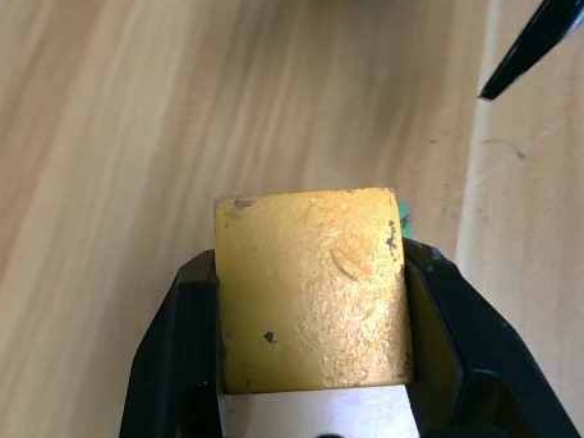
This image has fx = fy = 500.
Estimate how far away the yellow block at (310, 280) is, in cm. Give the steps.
Actual span ≈ 4.1 cm
Edges: (304, 193), (319, 388)
Apparent span = √((319 - 304)² + (388 - 193)²) = 196 px
Depth = focal length · actual span / apparent span = 500 · 4.1 / 196 = 10.5 cm
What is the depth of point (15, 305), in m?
0.257
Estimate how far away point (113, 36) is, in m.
0.293
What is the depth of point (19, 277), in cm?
26.0
